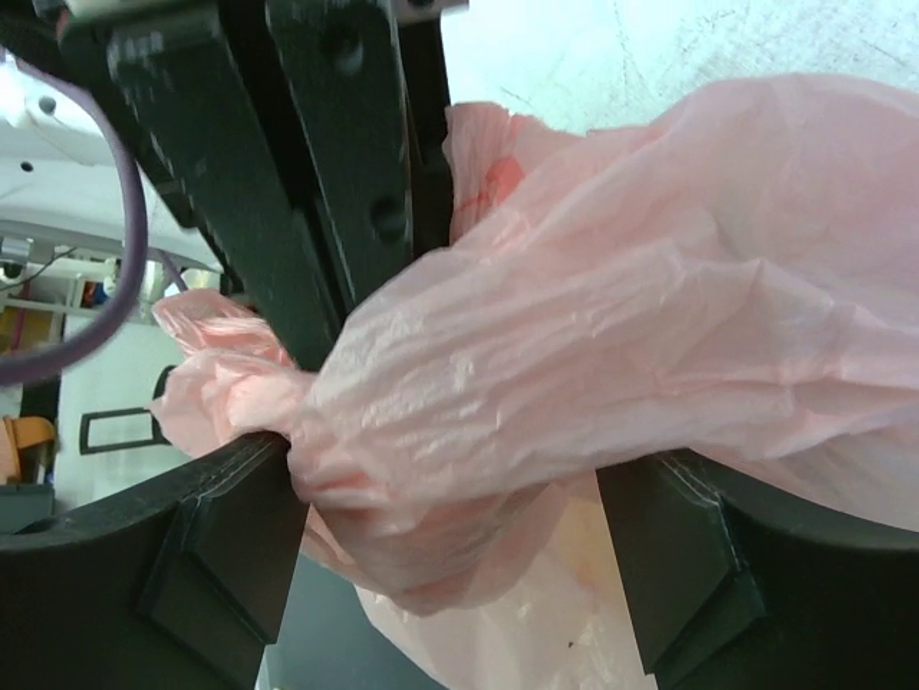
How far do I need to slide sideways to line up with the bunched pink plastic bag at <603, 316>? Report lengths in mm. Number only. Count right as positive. 30
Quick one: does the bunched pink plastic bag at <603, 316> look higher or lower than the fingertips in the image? higher
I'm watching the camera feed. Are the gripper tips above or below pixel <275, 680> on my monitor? above
